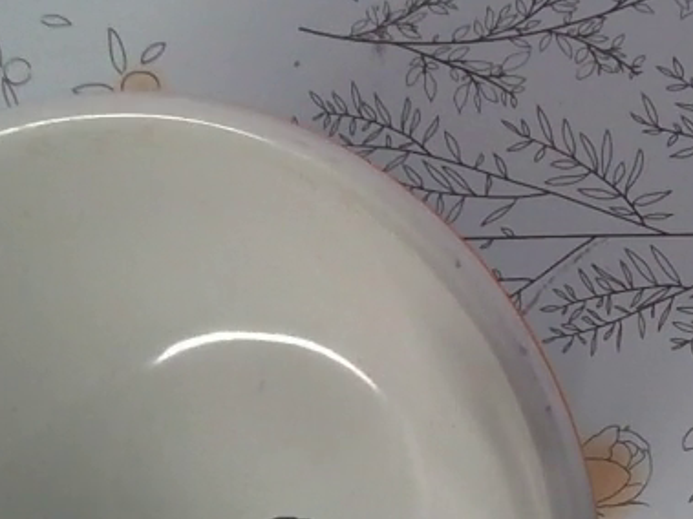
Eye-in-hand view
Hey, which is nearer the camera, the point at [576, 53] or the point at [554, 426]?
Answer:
The point at [554, 426]
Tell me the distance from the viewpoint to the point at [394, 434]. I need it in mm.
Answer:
137 millimeters
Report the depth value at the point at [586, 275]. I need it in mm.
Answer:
163 millimeters
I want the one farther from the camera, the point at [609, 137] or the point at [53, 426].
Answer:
The point at [609, 137]
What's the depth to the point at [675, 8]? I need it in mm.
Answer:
162 millimeters
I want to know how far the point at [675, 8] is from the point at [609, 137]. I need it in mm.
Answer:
32 millimeters
